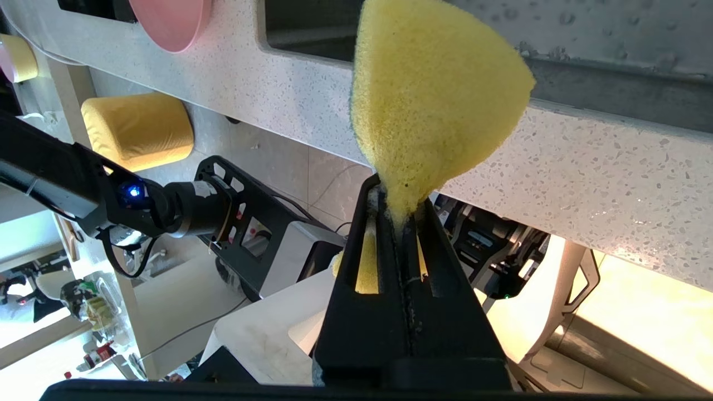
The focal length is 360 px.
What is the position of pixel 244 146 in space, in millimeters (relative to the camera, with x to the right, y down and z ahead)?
(-622, -316, 1981)

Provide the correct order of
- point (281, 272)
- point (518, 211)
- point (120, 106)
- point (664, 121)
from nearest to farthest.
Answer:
point (664, 121) < point (518, 211) < point (281, 272) < point (120, 106)

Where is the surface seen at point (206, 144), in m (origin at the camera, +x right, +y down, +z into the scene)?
(-0.930, -0.363, 2.205)

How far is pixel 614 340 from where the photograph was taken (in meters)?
1.126

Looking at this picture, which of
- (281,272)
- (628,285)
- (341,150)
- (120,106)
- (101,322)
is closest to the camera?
(341,150)

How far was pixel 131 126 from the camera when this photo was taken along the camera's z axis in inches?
77.00

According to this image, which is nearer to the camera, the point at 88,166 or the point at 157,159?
the point at 88,166

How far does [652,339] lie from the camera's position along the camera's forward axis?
1.060 metres

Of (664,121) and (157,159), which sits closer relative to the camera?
(664,121)

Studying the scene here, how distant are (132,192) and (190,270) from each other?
185.7 centimetres

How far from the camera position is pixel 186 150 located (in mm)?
2260

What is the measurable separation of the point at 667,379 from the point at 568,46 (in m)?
1.181

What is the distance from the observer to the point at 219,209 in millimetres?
573

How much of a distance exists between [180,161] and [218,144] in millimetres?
531

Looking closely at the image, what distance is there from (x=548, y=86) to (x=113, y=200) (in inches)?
19.92

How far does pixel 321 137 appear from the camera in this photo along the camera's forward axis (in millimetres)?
421

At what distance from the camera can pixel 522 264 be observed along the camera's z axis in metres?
1.067

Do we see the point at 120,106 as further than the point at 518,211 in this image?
Yes

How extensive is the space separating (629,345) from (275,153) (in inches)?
64.11

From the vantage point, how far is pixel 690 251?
24.6 cm

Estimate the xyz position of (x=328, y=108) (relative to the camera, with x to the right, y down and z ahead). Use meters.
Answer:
(-0.032, -0.106, 0.399)

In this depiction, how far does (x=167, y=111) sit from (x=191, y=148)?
27.1 centimetres

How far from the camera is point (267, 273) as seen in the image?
0.557 metres
